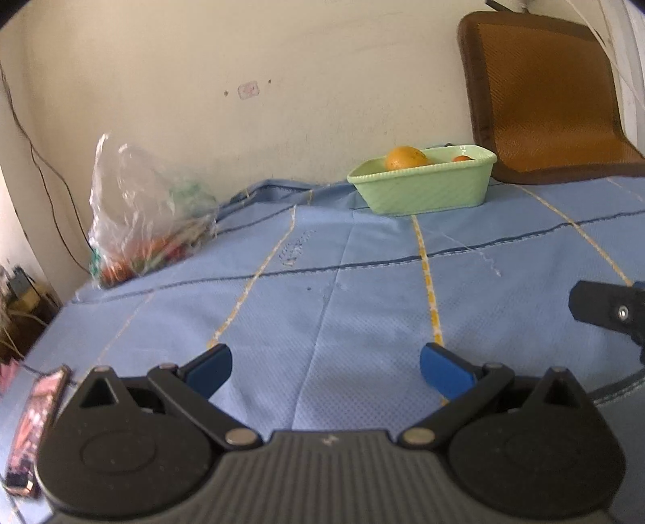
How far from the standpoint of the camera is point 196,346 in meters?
0.217

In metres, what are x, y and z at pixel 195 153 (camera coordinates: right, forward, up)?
(-0.246, 0.478, 0.226)

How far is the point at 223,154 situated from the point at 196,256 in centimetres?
20.2

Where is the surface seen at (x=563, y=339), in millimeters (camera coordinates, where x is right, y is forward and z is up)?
(130, 128, -35)

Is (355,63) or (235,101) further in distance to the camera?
(235,101)

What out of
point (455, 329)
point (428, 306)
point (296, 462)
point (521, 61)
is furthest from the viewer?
point (521, 61)

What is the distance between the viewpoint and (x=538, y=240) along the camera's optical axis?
211 millimetres

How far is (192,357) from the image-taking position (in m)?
0.208

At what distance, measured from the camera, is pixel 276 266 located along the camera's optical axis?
0.300 meters

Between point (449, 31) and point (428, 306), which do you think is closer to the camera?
point (428, 306)

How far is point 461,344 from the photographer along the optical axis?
15.4cm

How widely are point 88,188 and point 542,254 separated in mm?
814

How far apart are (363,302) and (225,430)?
160 millimetres

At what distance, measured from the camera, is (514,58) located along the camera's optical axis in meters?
0.317

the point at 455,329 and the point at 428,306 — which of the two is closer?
the point at 455,329

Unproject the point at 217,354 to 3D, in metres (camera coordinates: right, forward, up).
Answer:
(-0.050, 0.125, -0.034)

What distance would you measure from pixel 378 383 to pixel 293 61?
1.551 feet

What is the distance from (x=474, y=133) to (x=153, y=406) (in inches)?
20.84

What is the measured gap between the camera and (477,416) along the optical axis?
6.7 centimetres

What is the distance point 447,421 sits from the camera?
0.063m

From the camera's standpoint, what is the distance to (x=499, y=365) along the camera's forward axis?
8.9 cm

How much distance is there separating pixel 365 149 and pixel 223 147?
0.247 meters

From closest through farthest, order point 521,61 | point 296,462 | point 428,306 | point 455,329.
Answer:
point 296,462 → point 455,329 → point 428,306 → point 521,61
